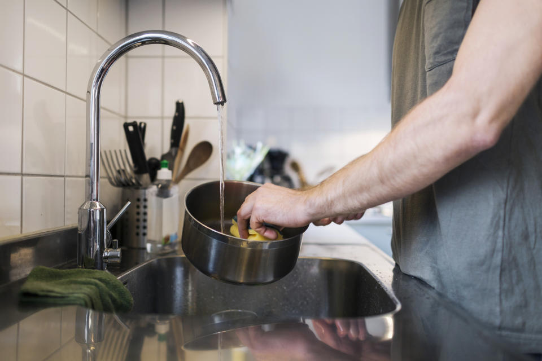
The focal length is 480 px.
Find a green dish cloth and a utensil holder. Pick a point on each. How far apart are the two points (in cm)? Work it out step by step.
Green dish cloth: at (76, 289), depth ~ 57.9 cm
Utensil holder: at (135, 218), depth ~ 96.0 cm
Offset across the image ~ 6.7 cm
Depth offset = 96.0 - 57.9 = 38.1 cm
Distance = sqrt(offset across the image**2 + depth offset**2) = sqrt(6.7**2 + 38.1**2) = 38.7 cm
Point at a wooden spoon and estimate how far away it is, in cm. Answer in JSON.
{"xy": [180, 150], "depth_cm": 106.0}
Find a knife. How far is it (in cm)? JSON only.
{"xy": [175, 133], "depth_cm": 102.7}
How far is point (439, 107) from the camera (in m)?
0.52
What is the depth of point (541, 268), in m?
0.58
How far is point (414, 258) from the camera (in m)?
0.70
